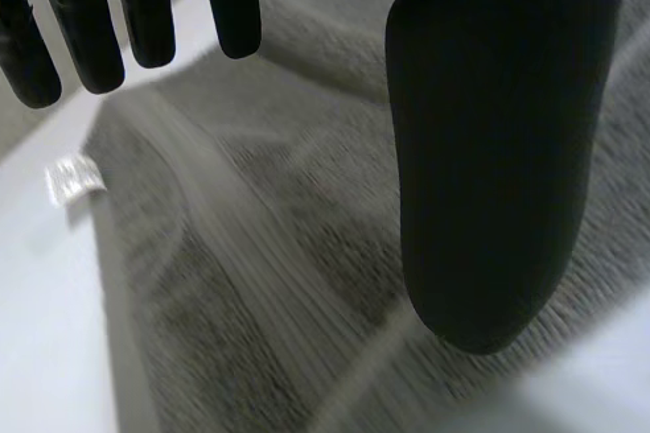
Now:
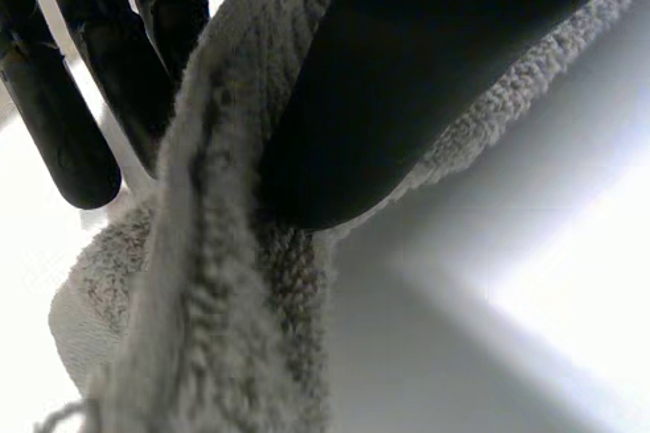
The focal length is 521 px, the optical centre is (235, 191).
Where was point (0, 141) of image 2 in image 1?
out of view
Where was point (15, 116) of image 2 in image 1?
[5, 159]
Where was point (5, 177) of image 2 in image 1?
out of view
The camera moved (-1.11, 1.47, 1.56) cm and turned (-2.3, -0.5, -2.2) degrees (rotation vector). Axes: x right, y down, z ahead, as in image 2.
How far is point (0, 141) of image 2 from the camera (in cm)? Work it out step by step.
Match in image 1: out of view, so can't triangulate
Estimated depth ~ 59.2 cm
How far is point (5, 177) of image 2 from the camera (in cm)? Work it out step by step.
Match in image 1: out of view, so can't triangulate
Estimated depth ~ 49.9 cm
